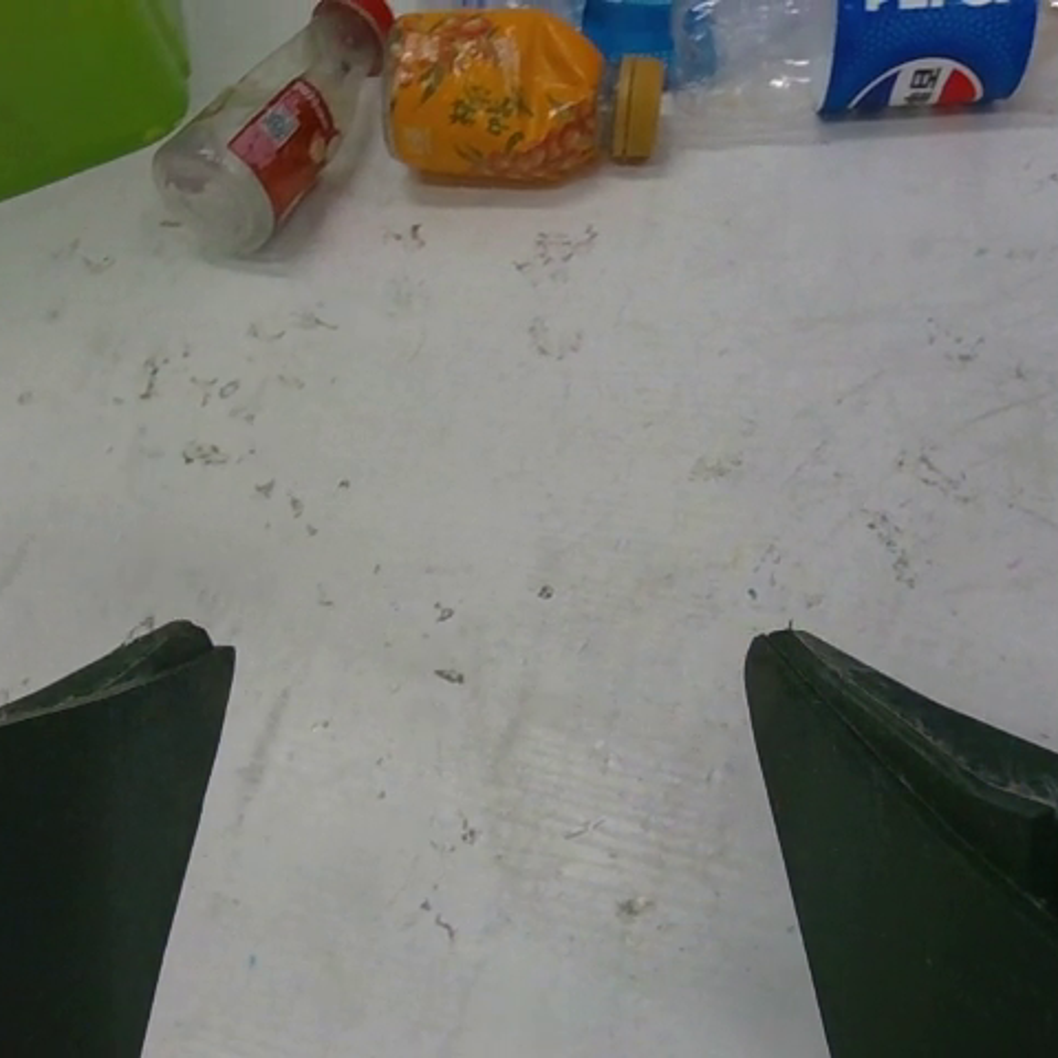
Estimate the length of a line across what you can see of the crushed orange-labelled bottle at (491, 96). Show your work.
Physical span ≈ 11.3 cm
Endpoints: (386, 96), (660, 96)
Span in pixels = 660 - 386 = 274 px
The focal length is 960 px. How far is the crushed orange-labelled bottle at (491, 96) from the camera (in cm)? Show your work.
Depth = focal length × physical span / span in pixels = 960 × 11.3 / 274 = 39.6 cm
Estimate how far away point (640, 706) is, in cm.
31.7
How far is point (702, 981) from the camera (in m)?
0.278
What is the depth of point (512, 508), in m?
0.359
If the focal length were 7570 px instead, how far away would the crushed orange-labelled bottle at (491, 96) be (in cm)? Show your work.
Depth = focal length × physical span / span in pixels = 7570 × 11.3 / 274 = 312.2 cm
